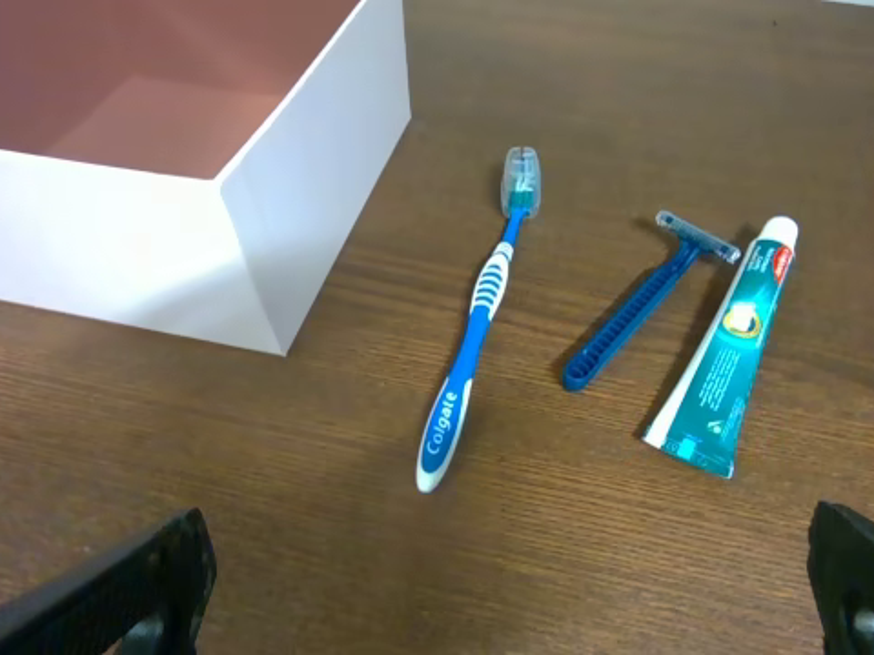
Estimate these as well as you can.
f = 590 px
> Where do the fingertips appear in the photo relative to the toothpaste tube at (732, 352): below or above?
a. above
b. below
b
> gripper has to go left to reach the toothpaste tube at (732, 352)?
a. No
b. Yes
a
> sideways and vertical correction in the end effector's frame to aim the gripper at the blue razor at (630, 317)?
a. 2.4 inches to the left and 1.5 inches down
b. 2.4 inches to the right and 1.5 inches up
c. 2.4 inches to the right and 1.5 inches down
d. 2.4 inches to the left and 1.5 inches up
c
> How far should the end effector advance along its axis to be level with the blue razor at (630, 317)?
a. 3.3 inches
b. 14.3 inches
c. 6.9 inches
c
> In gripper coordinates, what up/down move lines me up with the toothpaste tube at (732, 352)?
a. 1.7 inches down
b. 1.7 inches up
a
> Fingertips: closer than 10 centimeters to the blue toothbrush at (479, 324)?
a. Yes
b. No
b
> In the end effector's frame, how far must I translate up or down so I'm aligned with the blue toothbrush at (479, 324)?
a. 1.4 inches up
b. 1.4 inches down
b
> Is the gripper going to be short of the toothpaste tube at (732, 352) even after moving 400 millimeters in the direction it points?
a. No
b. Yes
a
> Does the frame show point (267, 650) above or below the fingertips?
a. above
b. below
b
